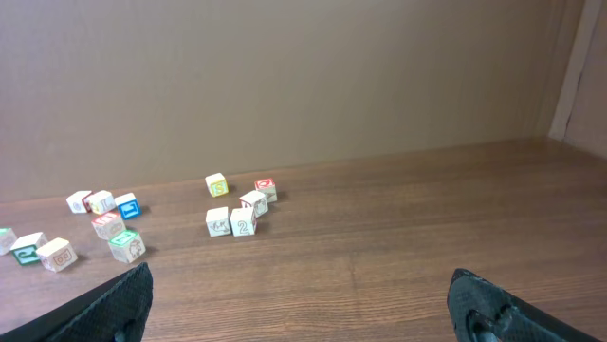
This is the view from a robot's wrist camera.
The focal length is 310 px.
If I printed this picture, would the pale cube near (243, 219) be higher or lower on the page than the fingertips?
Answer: The pale cube near (243, 219) is higher in the picture.
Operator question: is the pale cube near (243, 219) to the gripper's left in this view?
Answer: yes
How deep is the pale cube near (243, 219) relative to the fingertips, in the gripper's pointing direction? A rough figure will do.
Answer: That'd be 0.29 m.
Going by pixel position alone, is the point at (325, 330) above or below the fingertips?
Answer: The point at (325, 330) appears below the fingertips in the photo.
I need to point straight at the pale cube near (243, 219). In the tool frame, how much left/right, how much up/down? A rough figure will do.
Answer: Shift 0.08 m to the left and 0.17 m down.
